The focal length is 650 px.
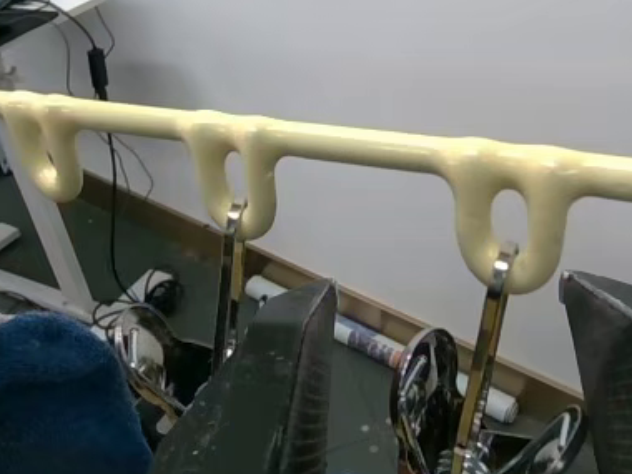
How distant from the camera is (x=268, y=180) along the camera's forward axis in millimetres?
127

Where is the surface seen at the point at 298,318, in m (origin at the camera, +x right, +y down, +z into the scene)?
(-0.002, 0.010, 0.082)

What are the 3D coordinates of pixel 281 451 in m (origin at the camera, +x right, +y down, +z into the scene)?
(-0.003, 0.021, 0.065)

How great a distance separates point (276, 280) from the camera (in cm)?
131.2

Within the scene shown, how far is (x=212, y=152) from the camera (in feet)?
0.429

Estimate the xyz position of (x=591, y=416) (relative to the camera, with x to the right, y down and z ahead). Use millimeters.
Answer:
(40, 26, 91)

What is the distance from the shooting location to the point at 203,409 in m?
0.070

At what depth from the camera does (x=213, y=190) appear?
5.32 inches

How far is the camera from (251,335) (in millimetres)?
79

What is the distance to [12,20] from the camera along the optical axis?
3.178 feet

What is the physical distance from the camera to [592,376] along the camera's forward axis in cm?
8.9

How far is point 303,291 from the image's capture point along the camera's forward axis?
3.71 inches
